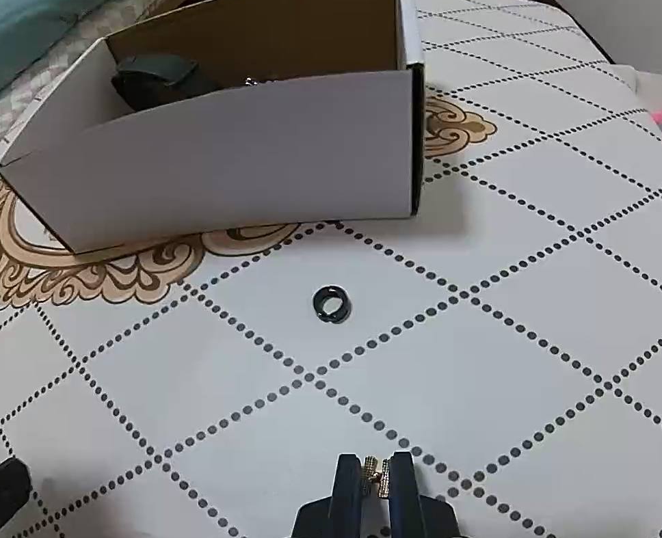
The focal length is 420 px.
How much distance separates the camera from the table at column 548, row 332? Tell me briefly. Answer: Measured from the camera, the table at column 548, row 332 is 136 mm away.
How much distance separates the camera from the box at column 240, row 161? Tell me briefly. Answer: Measured from the camera, the box at column 240, row 161 is 151 mm away.
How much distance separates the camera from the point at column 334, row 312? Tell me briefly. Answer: Measured from the camera, the point at column 334, row 312 is 151 mm away.
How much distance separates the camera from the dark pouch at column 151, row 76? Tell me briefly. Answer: Measured from the camera, the dark pouch at column 151, row 76 is 193 mm away.
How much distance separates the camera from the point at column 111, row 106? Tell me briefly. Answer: Measured from the camera, the point at column 111, row 106 is 223 mm away.
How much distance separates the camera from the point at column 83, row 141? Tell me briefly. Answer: Measured from the camera, the point at column 83, row 141 is 137 mm away.
